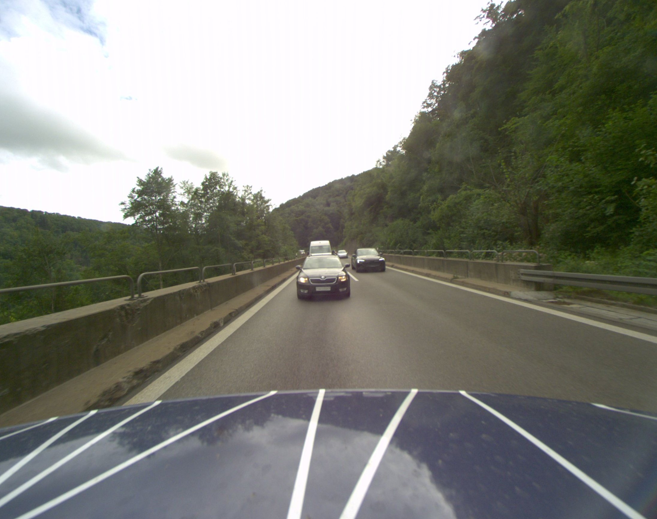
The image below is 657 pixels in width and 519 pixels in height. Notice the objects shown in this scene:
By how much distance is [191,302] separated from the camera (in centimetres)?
606

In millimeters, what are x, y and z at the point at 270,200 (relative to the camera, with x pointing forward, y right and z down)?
(75676, -16206, -16443)

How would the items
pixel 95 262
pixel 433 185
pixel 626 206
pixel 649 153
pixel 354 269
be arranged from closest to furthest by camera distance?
pixel 649 153
pixel 626 206
pixel 354 269
pixel 433 185
pixel 95 262

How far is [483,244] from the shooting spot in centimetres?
1600

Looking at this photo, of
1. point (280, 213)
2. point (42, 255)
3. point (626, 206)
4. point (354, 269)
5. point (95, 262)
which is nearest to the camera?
point (626, 206)

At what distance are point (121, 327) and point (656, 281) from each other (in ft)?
34.6

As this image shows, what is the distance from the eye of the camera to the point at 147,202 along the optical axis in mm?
42293

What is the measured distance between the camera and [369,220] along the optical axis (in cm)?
6093

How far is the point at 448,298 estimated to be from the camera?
8693 millimetres

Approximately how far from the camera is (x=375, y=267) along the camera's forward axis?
780 inches

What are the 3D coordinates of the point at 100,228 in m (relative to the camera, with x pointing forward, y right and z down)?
(47.40, -40.32, -5.50)

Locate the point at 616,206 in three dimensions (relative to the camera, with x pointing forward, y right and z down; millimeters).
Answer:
(9659, 10014, -1866)

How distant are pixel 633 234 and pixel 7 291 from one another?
65.2 meters

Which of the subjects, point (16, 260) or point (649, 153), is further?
point (16, 260)

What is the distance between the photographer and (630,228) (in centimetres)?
950

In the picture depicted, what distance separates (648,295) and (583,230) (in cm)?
586

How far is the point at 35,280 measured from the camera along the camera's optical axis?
3881 cm

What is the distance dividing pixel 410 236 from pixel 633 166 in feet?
90.7

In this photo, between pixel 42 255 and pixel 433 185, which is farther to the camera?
pixel 42 255

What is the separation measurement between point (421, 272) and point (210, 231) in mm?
44033

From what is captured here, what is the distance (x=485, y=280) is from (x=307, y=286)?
6.53m

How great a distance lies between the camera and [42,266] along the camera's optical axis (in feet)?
136

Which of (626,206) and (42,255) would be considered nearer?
(626,206)
